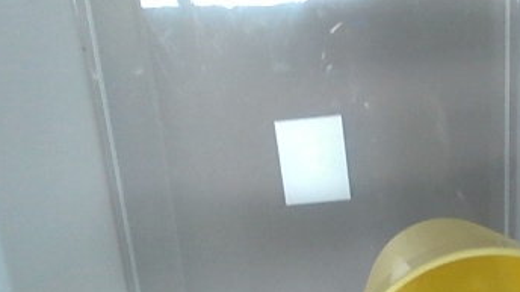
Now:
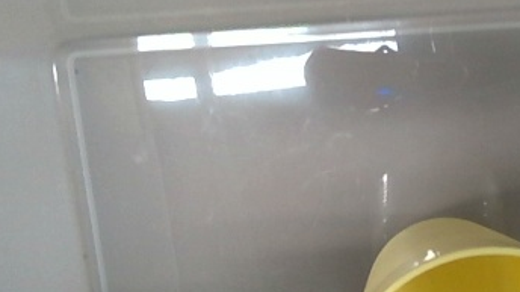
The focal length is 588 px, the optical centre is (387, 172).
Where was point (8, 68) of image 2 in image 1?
out of view
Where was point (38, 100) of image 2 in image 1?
out of view
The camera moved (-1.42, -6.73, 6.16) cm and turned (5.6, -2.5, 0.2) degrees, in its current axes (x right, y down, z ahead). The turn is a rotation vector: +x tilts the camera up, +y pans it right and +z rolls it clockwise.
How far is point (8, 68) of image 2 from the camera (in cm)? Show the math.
Same point in image 1: out of view, so can't triangulate
Depth ≈ 20.6 cm
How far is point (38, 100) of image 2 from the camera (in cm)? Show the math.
Same point in image 1: out of view, so can't triangulate
Depth ≈ 22.4 cm
